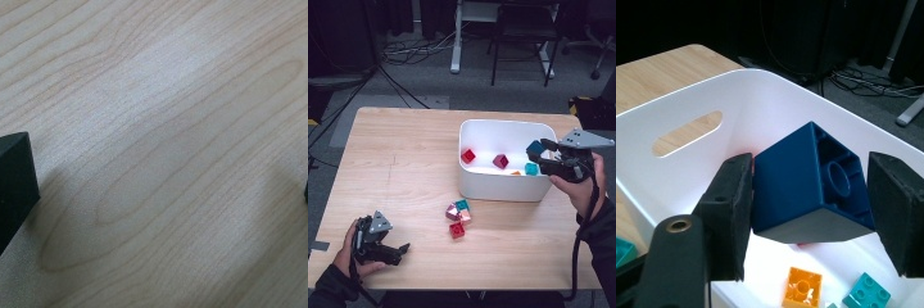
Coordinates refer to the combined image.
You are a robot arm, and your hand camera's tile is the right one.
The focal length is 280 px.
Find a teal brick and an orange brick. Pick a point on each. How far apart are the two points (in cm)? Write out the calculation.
Teal brick: pixel (865, 290), depth ≈ 26.4 cm
Orange brick: pixel (802, 286), depth ≈ 26.1 cm
Offset across the image ≈ 6.0 cm
Depth offset = 26.4 − 26.1 = 0.3 cm
Total distance = √(offset across the image² + depth offset²) = √(6.0² + 0.3²) = 6.0 cm
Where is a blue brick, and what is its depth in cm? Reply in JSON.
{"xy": [807, 184], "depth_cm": 8.6}
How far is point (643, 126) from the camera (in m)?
0.233
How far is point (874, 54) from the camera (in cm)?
220.1
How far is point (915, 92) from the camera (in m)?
2.034
